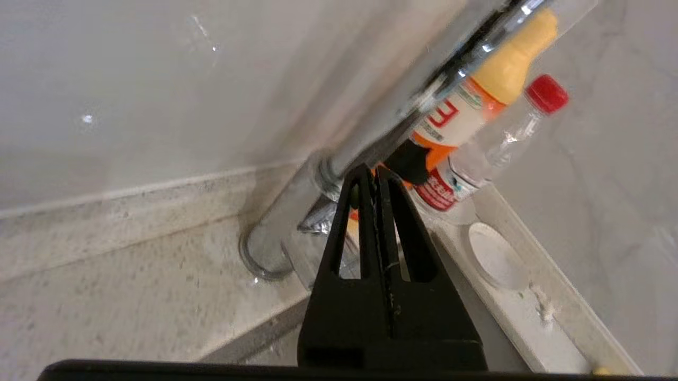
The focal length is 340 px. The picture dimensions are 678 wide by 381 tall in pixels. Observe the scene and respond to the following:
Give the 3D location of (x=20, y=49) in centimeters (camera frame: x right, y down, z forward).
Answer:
(-11.2, -5.0, 11.9)

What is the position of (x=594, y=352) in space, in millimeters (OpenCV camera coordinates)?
(341, 215, 450)

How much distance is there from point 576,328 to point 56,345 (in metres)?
0.556

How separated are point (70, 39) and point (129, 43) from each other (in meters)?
0.020

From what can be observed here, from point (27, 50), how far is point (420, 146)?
0.729ft

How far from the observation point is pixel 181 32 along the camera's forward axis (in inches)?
5.94

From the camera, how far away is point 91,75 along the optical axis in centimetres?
14.0

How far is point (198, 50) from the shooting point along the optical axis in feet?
0.532

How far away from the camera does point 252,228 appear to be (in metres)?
0.272

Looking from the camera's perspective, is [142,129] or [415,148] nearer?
[142,129]

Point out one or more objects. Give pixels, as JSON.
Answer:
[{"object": "chrome tap", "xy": [371, 133]}]

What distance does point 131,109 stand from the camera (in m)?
0.164

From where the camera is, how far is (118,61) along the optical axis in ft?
0.465

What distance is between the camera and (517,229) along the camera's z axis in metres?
0.487

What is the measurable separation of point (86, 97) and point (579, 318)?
1.892 feet

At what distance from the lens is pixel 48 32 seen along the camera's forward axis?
0.120 metres

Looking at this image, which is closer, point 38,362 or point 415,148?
point 38,362
